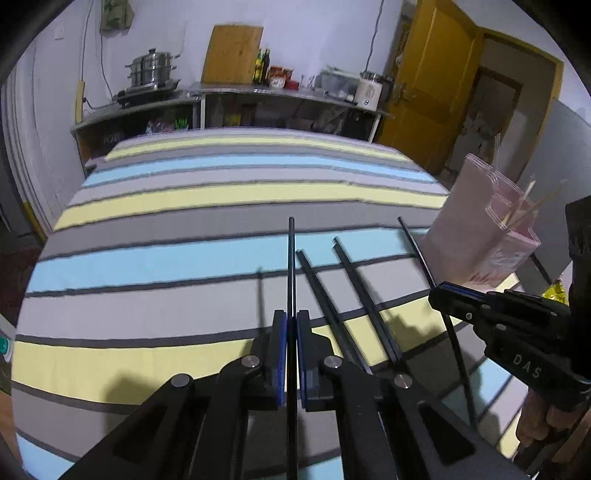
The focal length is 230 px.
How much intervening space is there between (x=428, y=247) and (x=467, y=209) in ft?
0.260

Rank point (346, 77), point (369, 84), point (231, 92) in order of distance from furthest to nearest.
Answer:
point (346, 77) → point (369, 84) → point (231, 92)

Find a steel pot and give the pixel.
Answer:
[153,68]

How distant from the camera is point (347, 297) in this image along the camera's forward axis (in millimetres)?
198

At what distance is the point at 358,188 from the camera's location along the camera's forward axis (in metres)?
0.339

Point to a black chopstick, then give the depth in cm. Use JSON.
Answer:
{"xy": [292, 259], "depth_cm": 15.8}

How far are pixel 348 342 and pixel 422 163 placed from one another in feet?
6.560

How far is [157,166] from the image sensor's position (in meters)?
0.298

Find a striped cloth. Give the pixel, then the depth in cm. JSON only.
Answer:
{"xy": [222, 207], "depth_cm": 25.1}

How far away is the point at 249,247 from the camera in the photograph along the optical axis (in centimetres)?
21.7

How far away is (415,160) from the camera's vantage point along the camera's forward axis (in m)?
1.569

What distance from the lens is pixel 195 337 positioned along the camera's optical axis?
0.493 feet

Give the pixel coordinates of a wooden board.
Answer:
(233,54)

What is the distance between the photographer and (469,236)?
0.185m

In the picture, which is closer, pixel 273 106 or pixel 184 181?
pixel 184 181

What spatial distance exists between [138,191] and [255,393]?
30.3 cm

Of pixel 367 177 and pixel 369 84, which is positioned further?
pixel 369 84

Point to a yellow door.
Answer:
(432,85)

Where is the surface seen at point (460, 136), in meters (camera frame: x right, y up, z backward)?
(2.574, 1.877, -2.392)

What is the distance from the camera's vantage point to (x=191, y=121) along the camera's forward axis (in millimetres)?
905

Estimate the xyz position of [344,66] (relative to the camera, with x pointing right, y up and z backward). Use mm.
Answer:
(371, 1381, -1169)

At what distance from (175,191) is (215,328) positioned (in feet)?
0.650
